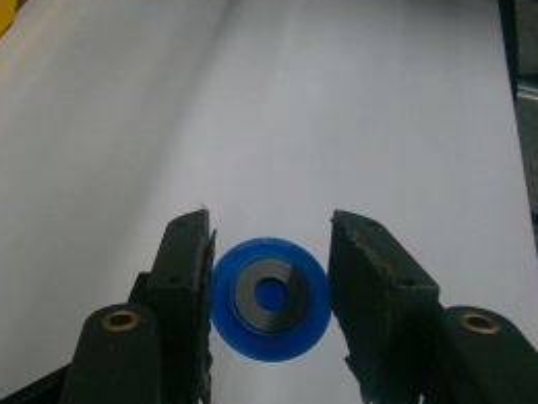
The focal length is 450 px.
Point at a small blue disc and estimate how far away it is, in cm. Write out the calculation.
Pixel: (270, 286)
Endpoints: (271, 239), (271, 361)
Apparent size = 361 − 239 = 122 px
Physical size ≈ 2.4 cm
Depth = focal length × physical size ÷ apparent size = 450 × 2.4 ÷ 122 = 8.9 cm
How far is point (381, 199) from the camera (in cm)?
21.2
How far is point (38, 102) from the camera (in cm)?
23.0
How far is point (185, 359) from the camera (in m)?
0.075
